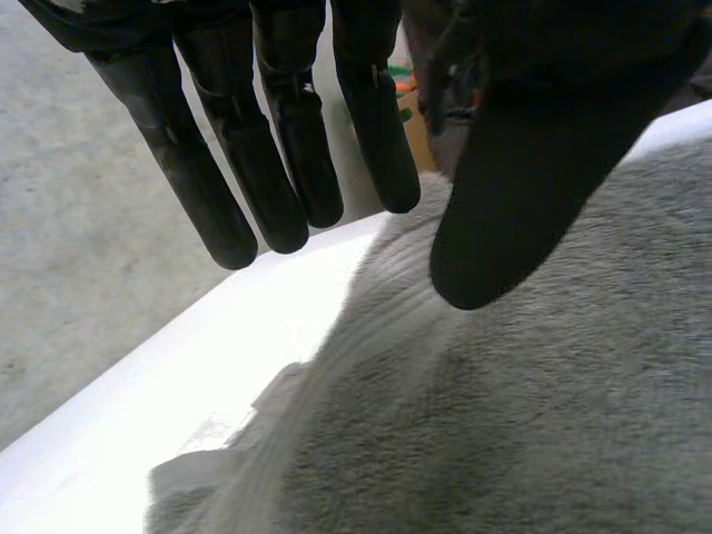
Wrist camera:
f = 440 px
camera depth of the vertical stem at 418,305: Not in frame
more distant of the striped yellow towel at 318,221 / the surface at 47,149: Striped yellow towel not visible
